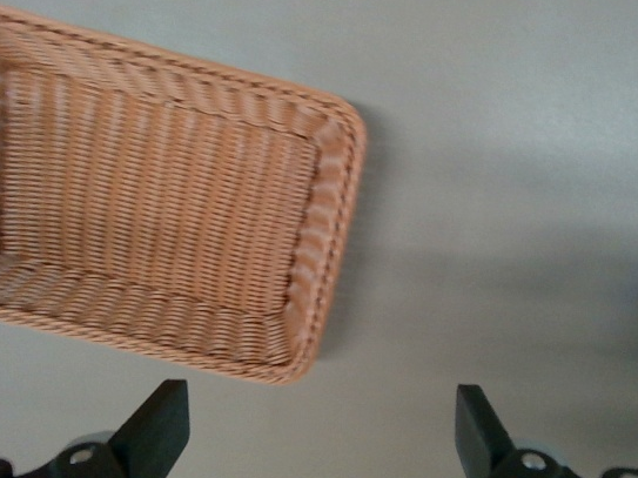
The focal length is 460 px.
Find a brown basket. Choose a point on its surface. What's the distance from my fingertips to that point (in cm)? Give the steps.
Where the fingertips would meet: at (322, 408), depth ≈ 16.4 cm
Brown basket: at (163, 195), depth ≈ 41.4 cm
Ahead = object depth - fingertip depth = 41.4 - 16.4 = 25.0 cm
Right of the fingertips ≈ -16.1 cm
Down from the fingertips ≈ -10.0 cm
Distance = sqrt(ahead^2 + right^2 + down^2) = sqrt(25.0^2 + (-16.1)^2 + (-10.0)^2) = 31.4 cm
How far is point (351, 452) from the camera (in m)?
0.478
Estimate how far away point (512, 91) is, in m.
0.396
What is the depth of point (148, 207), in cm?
41.6
